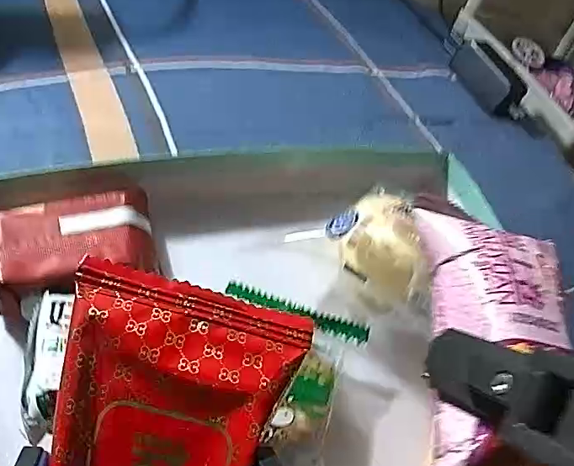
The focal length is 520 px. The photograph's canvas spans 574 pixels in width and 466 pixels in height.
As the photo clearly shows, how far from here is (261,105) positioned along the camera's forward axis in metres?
0.337

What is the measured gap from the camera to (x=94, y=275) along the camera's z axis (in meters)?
0.116

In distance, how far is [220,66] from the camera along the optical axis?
35.2 centimetres

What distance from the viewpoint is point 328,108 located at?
0.361 meters

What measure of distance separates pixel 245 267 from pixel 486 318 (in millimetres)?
134

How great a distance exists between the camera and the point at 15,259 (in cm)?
18.7

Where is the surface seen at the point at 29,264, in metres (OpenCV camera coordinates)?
(-0.102, 0.011, 0.187)

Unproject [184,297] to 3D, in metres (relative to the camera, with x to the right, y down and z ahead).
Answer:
(-0.024, 0.015, 0.118)

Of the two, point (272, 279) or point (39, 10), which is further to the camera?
point (39, 10)

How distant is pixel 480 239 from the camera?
16.4cm

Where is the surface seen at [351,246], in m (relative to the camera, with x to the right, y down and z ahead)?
(0.028, 0.005, 0.225)

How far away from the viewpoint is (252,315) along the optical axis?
12.1 cm

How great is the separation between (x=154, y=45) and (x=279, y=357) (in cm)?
29.5

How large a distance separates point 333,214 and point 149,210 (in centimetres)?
10.4

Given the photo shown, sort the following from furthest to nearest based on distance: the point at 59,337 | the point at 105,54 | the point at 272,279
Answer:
1. the point at 105,54
2. the point at 272,279
3. the point at 59,337

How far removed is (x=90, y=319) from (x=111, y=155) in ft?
0.576

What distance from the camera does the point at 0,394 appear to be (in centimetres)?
17.5

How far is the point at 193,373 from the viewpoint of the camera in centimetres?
11.2

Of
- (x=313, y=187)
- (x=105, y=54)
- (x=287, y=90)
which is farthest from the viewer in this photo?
(x=287, y=90)

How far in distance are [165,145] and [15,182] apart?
9.7 cm

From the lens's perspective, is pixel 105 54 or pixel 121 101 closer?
pixel 121 101

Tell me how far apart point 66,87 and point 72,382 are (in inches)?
9.61

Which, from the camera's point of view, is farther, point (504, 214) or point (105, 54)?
point (504, 214)
